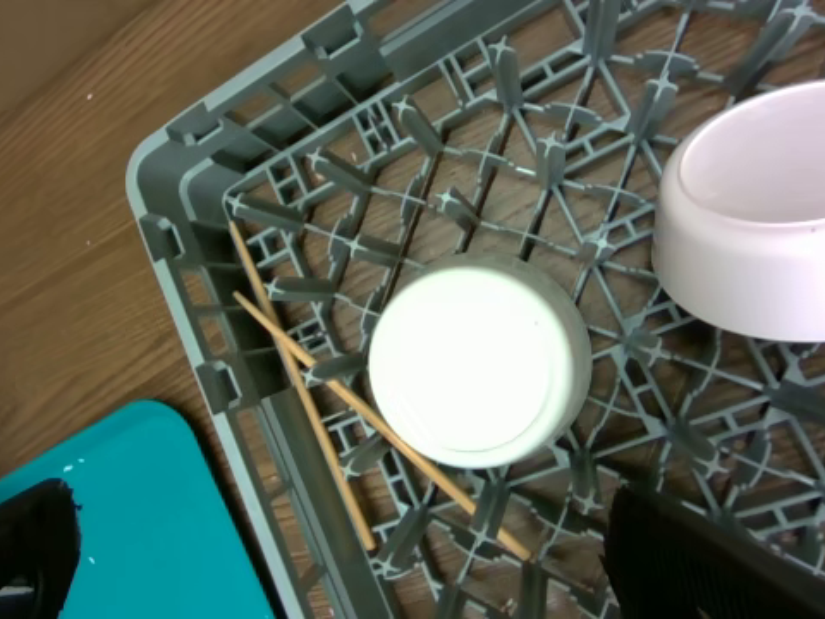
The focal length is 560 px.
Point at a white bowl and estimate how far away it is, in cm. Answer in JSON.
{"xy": [776, 217], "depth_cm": 20.7}
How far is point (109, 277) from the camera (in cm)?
46.9
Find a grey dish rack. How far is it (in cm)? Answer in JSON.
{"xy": [454, 126], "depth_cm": 35.8}
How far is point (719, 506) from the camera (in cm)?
30.2
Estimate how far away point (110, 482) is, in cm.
46.5
